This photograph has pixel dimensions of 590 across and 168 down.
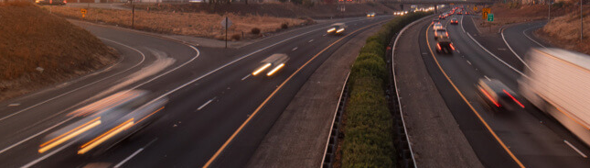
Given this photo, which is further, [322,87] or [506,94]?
[322,87]

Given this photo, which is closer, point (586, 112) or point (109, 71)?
point (586, 112)

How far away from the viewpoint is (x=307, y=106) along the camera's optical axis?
1127 inches

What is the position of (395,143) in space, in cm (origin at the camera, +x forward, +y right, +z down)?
(2041, 408, 236)

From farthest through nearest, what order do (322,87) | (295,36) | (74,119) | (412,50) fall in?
(295,36)
(412,50)
(322,87)
(74,119)

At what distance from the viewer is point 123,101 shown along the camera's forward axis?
24.2 metres

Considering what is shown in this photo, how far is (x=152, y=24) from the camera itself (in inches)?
2886

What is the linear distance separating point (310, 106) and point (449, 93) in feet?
30.5

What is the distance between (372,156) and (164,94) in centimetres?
1833

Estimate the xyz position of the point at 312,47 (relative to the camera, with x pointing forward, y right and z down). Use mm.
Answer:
(57407, 2285, -3993)

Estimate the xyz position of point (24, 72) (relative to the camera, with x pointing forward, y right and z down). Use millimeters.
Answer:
(35407, -16025, -714)

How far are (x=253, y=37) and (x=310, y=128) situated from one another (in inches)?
1660

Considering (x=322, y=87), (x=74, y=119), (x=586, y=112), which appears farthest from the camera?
(x=322, y=87)

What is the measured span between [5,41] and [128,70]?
7.61 m

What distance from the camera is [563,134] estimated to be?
68.5ft

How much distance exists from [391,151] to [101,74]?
27718 millimetres

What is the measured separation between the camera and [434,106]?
1101 inches

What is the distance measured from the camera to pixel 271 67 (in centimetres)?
4209

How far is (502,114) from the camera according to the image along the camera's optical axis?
2533cm

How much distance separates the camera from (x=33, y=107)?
94.5 feet

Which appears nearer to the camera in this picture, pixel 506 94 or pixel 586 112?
pixel 586 112

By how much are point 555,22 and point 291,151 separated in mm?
64318

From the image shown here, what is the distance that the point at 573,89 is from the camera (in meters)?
19.0
